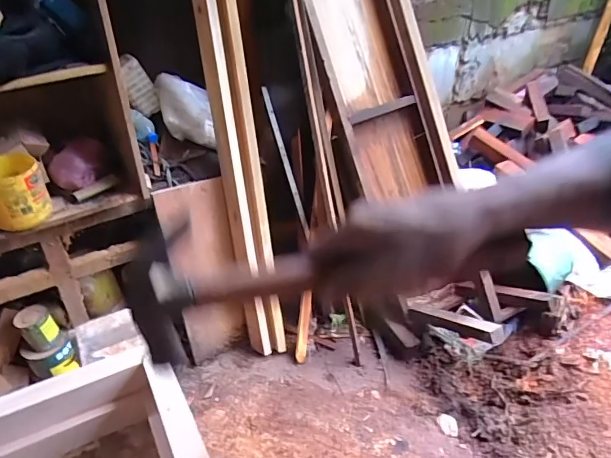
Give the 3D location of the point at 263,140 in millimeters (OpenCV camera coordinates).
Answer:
(-183, -375, 1909)

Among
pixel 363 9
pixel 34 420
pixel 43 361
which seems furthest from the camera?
pixel 363 9

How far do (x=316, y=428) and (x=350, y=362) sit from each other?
30.3cm

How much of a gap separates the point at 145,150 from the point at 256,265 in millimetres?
599

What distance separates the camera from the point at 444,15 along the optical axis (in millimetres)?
2455

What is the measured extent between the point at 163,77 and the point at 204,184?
52.6cm

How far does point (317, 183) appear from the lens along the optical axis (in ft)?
5.91

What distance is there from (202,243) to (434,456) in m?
1.07

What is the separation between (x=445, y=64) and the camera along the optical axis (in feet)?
8.48

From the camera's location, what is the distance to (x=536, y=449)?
1350 millimetres

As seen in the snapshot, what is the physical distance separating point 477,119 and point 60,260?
93.97 inches

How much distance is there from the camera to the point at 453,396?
157.7 centimetres

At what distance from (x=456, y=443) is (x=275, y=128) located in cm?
140.5

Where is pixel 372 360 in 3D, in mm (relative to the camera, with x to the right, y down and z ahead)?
(259, 514, 1697)

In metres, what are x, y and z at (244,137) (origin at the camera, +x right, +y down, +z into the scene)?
(-0.215, -0.313, 1.540)

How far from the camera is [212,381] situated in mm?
1630

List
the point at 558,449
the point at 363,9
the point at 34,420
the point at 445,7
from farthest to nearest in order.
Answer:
the point at 445,7 > the point at 363,9 > the point at 558,449 > the point at 34,420

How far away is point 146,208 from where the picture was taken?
1.47 m

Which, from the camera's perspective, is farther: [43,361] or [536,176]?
[43,361]

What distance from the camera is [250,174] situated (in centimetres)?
162.6

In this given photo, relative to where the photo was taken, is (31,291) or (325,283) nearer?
(325,283)

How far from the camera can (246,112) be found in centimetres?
150.6

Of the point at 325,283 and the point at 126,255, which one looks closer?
the point at 325,283
